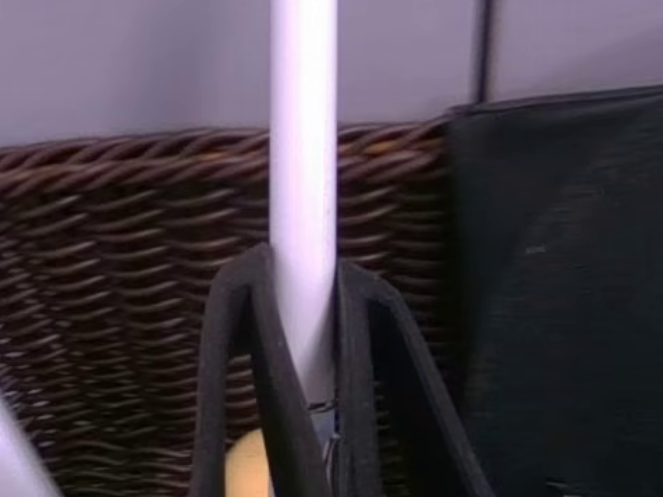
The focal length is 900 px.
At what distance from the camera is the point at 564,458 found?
17.5cm

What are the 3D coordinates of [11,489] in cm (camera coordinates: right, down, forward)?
(-7.5, 5.7, 20.2)

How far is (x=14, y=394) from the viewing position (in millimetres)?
265

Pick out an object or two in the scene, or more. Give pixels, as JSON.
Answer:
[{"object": "upright white pen", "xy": [304, 87]}]

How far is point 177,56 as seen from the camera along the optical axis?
0.683ft

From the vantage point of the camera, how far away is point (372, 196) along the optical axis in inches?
8.65

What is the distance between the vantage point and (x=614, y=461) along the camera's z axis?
0.561 feet

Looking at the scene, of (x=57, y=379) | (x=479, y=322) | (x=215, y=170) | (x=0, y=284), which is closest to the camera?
(x=479, y=322)

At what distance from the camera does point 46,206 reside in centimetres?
22.2

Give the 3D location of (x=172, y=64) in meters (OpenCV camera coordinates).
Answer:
(-0.038, -0.043, 0.210)

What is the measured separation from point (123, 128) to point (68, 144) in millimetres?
14

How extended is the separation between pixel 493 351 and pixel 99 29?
0.112 metres

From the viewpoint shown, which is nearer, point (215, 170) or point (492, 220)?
point (492, 220)

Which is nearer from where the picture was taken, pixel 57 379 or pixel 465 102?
pixel 465 102

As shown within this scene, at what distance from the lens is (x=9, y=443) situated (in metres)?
0.204

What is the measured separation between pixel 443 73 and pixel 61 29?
0.088 meters

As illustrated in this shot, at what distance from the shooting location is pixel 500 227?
0.628ft

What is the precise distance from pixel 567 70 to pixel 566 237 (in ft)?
0.163
